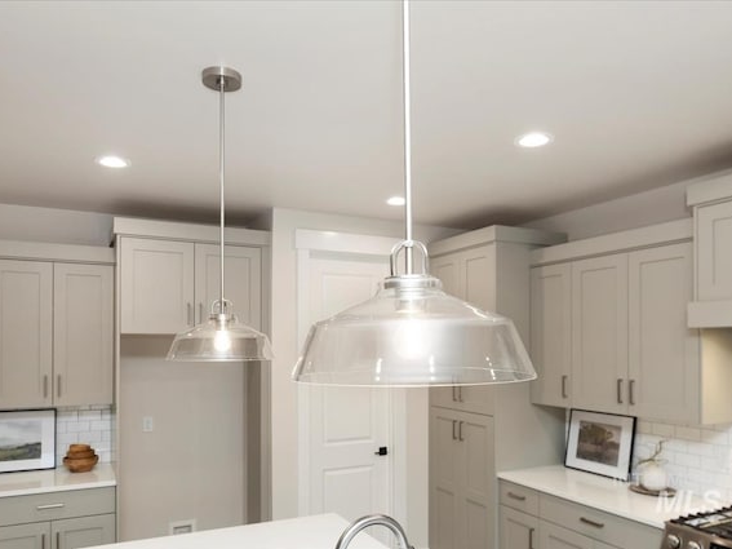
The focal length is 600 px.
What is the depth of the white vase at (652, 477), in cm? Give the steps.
Edge pixels: (653, 460), (653, 491)
Real span ≈ 15.9 cm
Apparent span = 491 - 460 = 31 px
Depth = focal length * real span / apparent span = 600 * 15.9 / 31 = 307.7 cm
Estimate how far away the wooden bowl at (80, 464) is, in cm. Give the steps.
Edge pixels: (63, 465), (97, 462)
Real span ≈ 20.8 cm
Apparent span = sqrt((97 - 63)^2 + (465 - 462)^2) = 34 px
Depth = focal length * real span / apparent span = 600 * 20.8 / 34 = 367.1 cm
